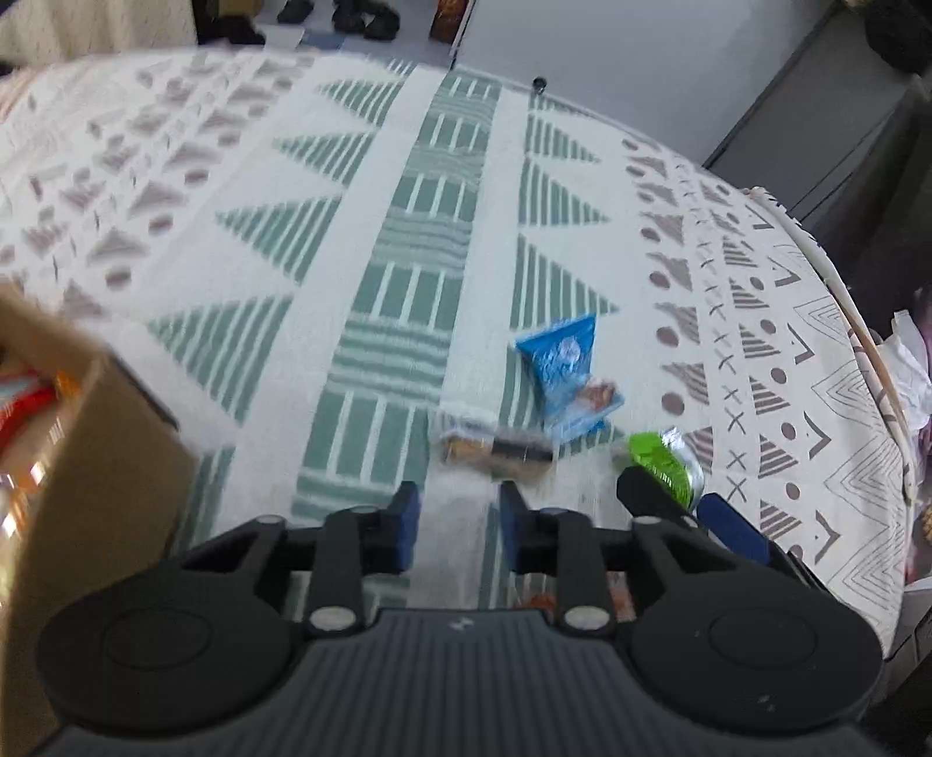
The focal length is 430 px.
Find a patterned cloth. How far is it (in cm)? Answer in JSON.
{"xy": [318, 251], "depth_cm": 22.0}
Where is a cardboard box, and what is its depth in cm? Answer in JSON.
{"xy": [111, 495], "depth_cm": 8.7}
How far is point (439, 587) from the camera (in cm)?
16.3
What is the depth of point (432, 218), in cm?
24.9
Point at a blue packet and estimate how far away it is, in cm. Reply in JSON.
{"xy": [558, 353], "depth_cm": 20.7}
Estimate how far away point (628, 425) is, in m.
0.22
